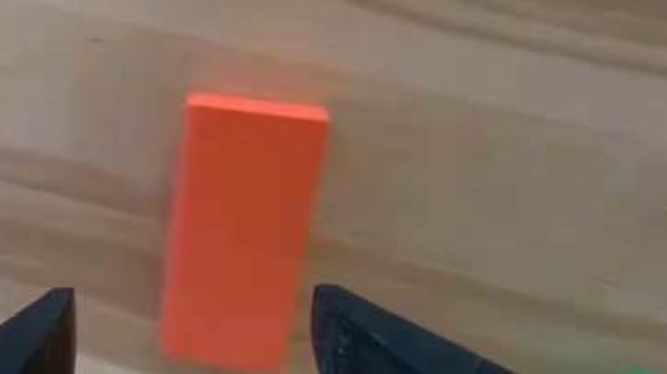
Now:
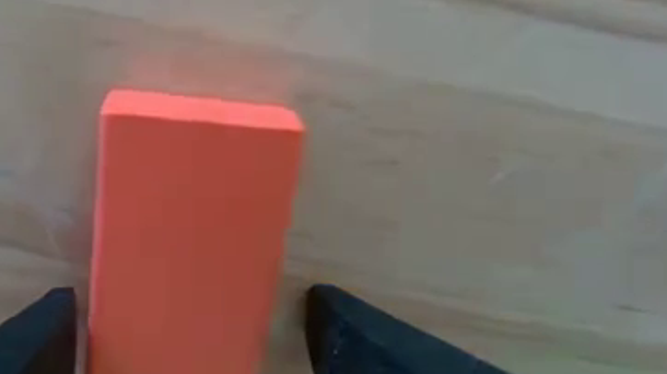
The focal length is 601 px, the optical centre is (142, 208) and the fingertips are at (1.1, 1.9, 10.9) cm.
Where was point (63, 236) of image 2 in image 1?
[154, 199]
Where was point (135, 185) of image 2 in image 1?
[207, 155]
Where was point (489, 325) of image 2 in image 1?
[483, 290]
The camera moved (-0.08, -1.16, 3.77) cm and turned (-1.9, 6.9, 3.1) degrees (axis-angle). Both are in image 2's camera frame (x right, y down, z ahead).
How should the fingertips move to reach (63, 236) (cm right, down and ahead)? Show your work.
Same point in image 1: (154, 199)
Lens distortion: small
Corrected for the turn = (154, 199) rotated by (1.9, -6.9, -3.1) degrees = (80, 180)
Disparity in y = 180 - 236 = -56 px
Pixels from centre = 180 - 208 = -28 px
Depth = (focal length · move down - pixels from centre · move ahead) / disparity = (601 · (-1.16) - (-28) · 3.77) / (-56) = (-697.16 - (-105.56)) / (-56) = -591.6 / (-56) = 10.6 cm
Right of the camera = (x - centre x) · depth / focal length = (63 - 142) · 10.6 / 601 = -1.4 cm
Down from the camera = (y - centre y) · depth / focal length = (236 - 208) · 10.6 / 601 = 0.5 cm
Offset = (right, down, depth) - fingertips = (-1.4, 0.5, 10.6) - (1.1, 1.9, 10.9) = (-2.5, -1.4, -0.3) cm
Would closing now pinch that exact spot? maybe
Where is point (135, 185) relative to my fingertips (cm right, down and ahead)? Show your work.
Same point in image 1: (207, 155)
Lens distortion: small
Corrected for the turn = (207, 155) rotated by (1.9, -6.9, -3.1) degrees = (131, 134)
Disparity in y = 134 - 185 = -51 px
Pixels from centre = 134 - 208 = -74 px
Depth = (focal length · move down - pixels from centre · move ahead) / disparity = (601 · (-1.16) - (-74) · 3.77) / (-51) = (-697.16 - (-278.98)) / (-51) = -418.18 / (-51) = 8.2 cm
Right of the camera = (x - centre x) · depth / focal length = (135 - 142) · 8.2 / 601 = -0.1 cm
Down from the camera = (y - centre y) · depth / focal length = (185 - 208) · 8.2 / 601 = -0.3 cm
Offset = (right, down, depth) - fingertips = (-0.1, -0.3, 8.2) - (1.1, 1.9, 10.9) = (-1.2, -2.2, -2.7) cm
Would closing now pinch that exact spot? no
